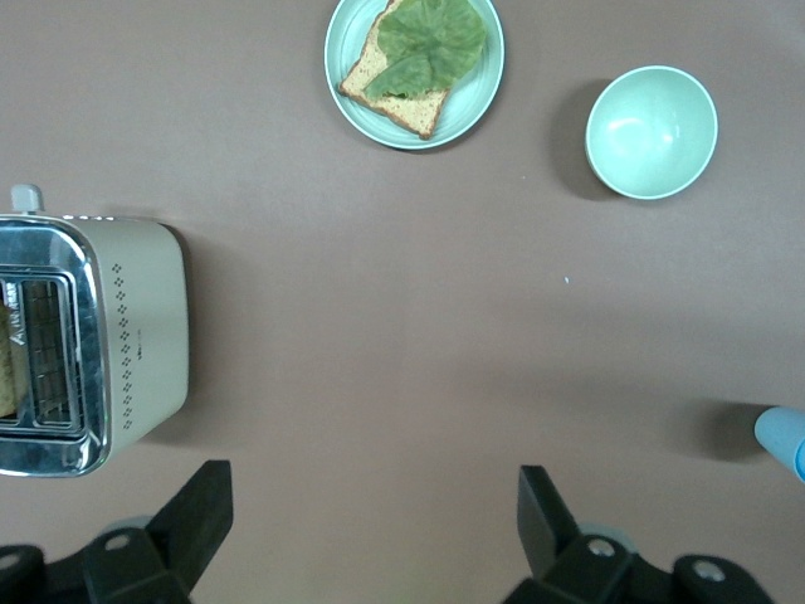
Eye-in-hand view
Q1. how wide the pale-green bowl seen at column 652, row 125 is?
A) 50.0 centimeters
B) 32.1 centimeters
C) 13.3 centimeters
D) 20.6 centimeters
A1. C

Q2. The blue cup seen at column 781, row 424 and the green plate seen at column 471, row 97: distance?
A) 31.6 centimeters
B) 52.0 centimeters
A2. B

